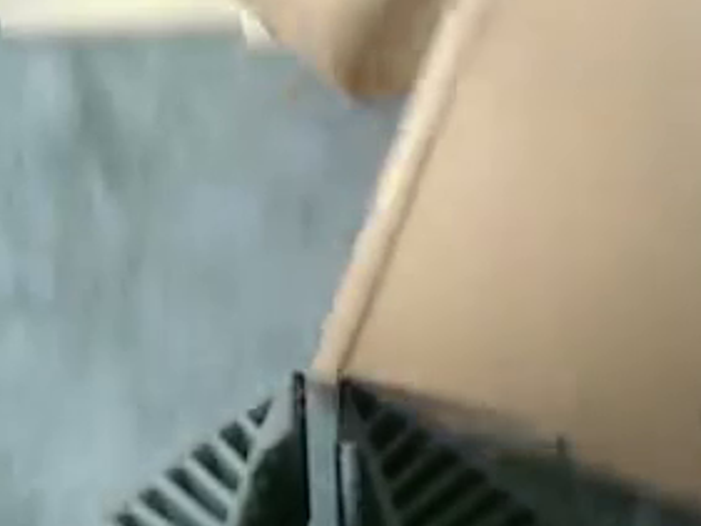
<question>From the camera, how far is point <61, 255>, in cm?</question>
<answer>16.7</answer>
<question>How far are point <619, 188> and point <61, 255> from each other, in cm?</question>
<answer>8.5</answer>
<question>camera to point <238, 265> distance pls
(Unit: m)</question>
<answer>0.167</answer>
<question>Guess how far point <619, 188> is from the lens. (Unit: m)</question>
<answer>0.124</answer>
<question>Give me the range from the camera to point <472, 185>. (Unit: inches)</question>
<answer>5.0</answer>
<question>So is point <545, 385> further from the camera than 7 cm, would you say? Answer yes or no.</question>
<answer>yes</answer>
